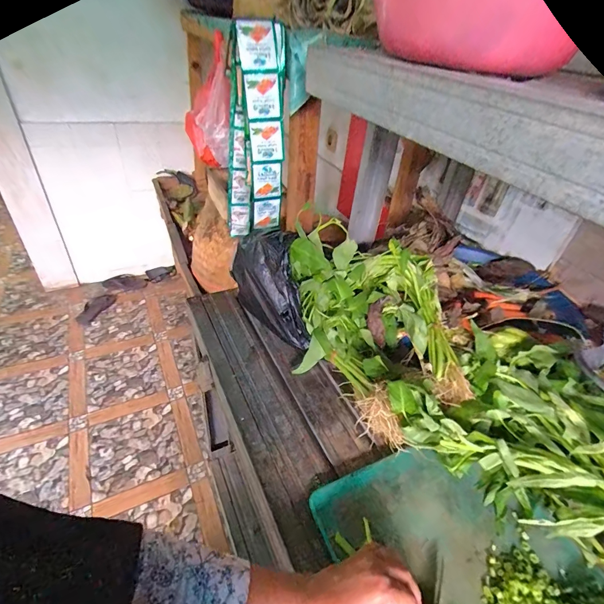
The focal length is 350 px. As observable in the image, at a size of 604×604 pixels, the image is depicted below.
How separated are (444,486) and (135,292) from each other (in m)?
2.04

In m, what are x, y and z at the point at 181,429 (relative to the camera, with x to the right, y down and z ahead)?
(-0.511, 0.541, 1.493)

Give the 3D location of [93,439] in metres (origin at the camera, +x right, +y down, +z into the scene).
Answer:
(-0.848, 0.561, 1.434)

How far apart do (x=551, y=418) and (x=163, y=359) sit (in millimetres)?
1644

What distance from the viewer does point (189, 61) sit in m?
1.44

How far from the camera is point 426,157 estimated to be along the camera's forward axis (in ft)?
3.31

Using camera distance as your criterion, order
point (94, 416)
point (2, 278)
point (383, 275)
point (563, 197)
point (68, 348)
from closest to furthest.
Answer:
point (563, 197) < point (383, 275) < point (94, 416) < point (68, 348) < point (2, 278)

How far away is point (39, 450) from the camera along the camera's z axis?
4.521 feet

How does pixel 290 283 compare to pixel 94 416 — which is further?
pixel 94 416

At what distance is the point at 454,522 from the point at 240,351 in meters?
0.42

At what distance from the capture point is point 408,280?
2.372 feet

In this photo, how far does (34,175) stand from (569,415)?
8.064ft

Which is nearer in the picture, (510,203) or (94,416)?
(510,203)

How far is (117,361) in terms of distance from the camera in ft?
5.65

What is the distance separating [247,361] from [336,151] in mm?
1180

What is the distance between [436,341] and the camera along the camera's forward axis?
2.070 feet

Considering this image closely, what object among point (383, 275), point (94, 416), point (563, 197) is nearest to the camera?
point (563, 197)

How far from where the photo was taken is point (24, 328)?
1.83 meters

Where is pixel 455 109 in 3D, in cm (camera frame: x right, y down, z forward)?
(16.3, -20.5, 37.5)

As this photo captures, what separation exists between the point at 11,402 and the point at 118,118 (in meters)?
1.36

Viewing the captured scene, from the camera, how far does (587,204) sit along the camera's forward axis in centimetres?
28.6

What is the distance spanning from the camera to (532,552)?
1.445ft

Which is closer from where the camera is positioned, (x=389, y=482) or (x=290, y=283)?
(x=389, y=482)
